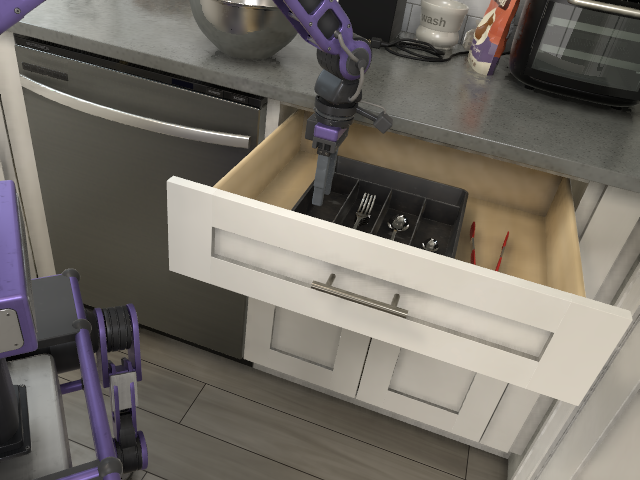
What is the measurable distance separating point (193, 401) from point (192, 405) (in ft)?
0.04

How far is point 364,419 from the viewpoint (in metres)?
1.54

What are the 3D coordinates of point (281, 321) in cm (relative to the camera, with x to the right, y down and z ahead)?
(-9.9, 20.9, 139.5)

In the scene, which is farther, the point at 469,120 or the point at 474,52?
the point at 474,52

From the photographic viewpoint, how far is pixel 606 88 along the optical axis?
113.5 centimetres

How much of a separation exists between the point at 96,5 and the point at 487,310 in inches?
46.02

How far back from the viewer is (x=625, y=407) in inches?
35.84

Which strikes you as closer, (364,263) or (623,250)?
(364,263)

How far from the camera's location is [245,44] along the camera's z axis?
1.07m

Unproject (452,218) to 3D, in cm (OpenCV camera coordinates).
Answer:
(25.7, -4.2, 105.8)

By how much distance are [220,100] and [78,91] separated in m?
0.35

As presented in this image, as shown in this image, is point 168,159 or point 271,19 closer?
point 271,19

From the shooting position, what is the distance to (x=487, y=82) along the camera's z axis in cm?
123.4

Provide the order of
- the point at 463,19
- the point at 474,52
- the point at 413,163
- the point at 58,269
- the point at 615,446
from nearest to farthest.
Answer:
the point at 615,446 < the point at 413,163 < the point at 474,52 < the point at 463,19 < the point at 58,269

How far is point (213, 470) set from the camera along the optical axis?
1.36 m

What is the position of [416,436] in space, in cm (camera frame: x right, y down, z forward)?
(27.0, 54.9, 152.2)

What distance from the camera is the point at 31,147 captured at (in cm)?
136.4

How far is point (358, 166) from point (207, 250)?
429 mm

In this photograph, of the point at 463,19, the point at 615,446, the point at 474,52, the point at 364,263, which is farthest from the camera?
the point at 463,19

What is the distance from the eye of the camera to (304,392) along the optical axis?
1.59 meters

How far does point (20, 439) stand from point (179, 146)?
0.67 metres

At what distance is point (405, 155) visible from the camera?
3.878ft

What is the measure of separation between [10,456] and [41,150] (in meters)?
0.84
